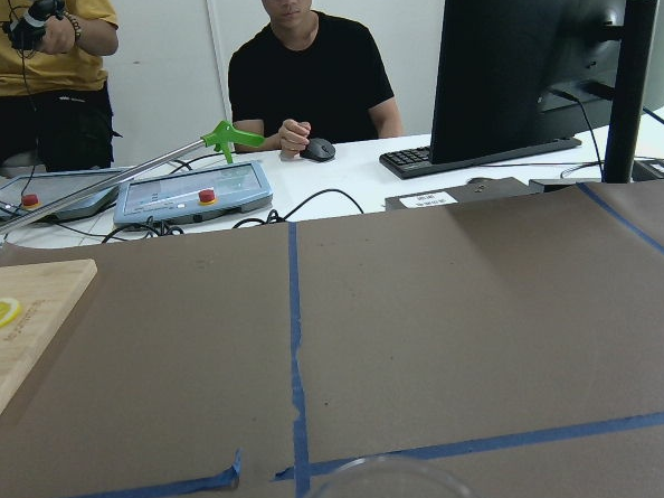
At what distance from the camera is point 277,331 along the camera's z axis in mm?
481

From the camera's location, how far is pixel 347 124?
5.163ft

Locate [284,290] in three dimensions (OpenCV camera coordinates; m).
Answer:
(-0.050, 0.044, 0.546)

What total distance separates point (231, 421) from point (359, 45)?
1343 millimetres

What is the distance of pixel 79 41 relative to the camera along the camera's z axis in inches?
60.18

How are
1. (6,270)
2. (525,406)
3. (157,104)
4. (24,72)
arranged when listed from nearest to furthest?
(525,406) → (6,270) → (24,72) → (157,104)

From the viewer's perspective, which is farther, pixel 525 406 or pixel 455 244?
pixel 455 244

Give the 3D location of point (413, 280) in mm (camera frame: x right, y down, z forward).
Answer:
(85, 33, 543)

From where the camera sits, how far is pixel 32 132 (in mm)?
1598

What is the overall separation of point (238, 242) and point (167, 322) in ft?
0.565

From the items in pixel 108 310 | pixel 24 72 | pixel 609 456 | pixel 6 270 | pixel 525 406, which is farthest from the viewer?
pixel 24 72

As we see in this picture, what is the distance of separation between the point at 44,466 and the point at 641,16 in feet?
2.717

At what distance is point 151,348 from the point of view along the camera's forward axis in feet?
1.555

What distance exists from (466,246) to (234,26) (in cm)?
208.4

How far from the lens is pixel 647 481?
1.027 ft

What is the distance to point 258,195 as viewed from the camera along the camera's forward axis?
3.259 feet

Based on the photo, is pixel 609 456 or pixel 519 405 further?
pixel 519 405

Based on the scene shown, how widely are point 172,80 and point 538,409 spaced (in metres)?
2.388

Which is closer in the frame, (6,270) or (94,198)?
(6,270)

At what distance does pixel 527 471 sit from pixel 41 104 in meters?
1.687

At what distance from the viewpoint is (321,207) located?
0.991 metres

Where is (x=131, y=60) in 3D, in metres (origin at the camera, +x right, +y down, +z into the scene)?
(-0.904, -0.846, 2.349)

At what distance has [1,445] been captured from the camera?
38.4 centimetres
